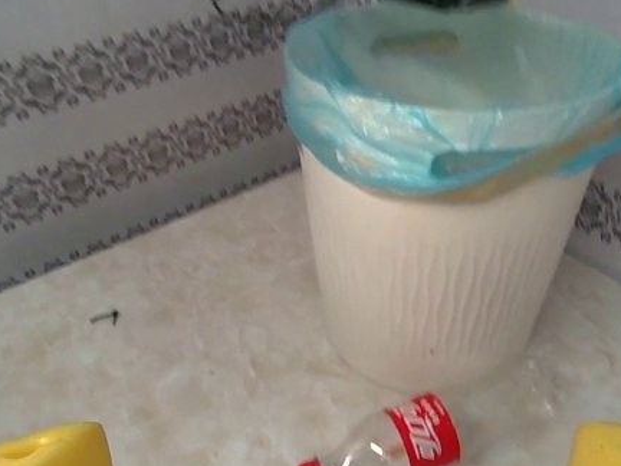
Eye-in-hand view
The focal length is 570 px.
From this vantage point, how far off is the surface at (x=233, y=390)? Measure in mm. 552 mm from the camera.
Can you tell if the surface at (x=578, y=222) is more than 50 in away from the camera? No.
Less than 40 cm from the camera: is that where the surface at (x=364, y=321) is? No.
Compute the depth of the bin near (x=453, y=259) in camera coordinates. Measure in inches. 16.4 in from the camera.
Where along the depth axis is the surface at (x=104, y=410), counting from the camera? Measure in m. Roughly 0.540 m from the viewpoint.
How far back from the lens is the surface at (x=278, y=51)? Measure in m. The depth is 0.852 m.
